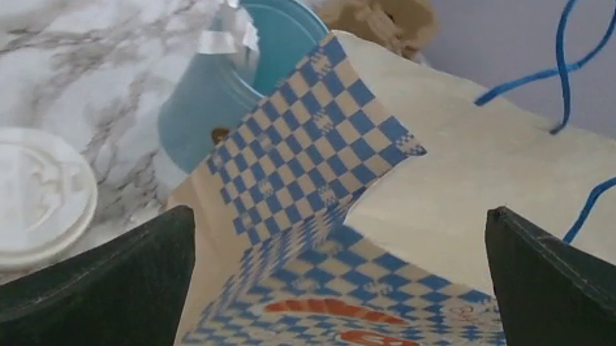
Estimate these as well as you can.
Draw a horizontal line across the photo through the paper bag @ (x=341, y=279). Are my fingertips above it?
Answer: yes
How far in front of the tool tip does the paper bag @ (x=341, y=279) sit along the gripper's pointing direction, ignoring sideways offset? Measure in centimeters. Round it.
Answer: 3
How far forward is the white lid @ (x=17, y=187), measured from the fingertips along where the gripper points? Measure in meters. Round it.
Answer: 0.10
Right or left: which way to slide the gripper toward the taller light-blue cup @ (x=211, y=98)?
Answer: left
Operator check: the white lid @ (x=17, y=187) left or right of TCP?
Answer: left
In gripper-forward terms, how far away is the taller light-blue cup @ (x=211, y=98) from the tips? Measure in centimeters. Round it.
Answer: 20
